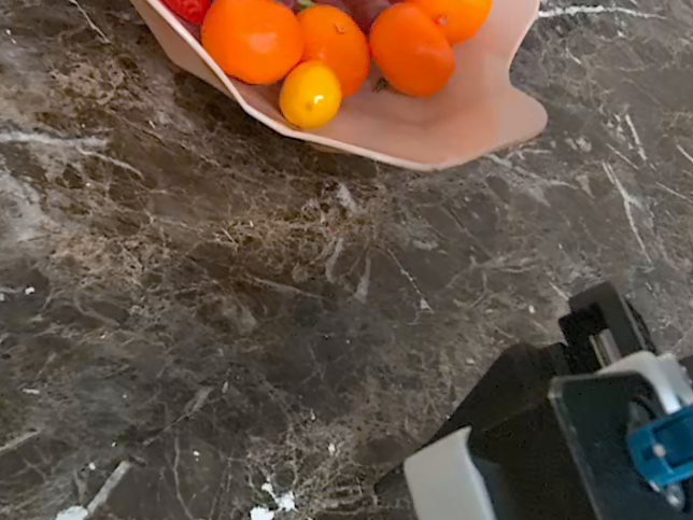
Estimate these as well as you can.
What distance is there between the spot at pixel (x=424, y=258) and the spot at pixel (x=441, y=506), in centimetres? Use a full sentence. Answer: In the real scene, the spot at pixel (x=424, y=258) and the spot at pixel (x=441, y=506) are separated by 20.4 cm, point to point.
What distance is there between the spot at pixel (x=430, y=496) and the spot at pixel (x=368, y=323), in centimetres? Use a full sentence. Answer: In the real scene, the spot at pixel (x=430, y=496) and the spot at pixel (x=368, y=323) are separated by 15.7 cm, point to point.
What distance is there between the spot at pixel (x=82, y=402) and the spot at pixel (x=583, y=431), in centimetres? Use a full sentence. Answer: In the real scene, the spot at pixel (x=82, y=402) and the spot at pixel (x=583, y=431) are separated by 15.1 cm, point to point.
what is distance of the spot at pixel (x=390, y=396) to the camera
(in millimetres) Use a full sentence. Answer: Relative to the camera, the spot at pixel (x=390, y=396) sits at a depth of 300 mm.
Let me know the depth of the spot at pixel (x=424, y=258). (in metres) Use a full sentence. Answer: Measured from the camera, the spot at pixel (x=424, y=258) is 0.351 m away.
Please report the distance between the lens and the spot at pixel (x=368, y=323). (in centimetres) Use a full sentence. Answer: From the lens, the spot at pixel (x=368, y=323) is about 31.1 cm away.
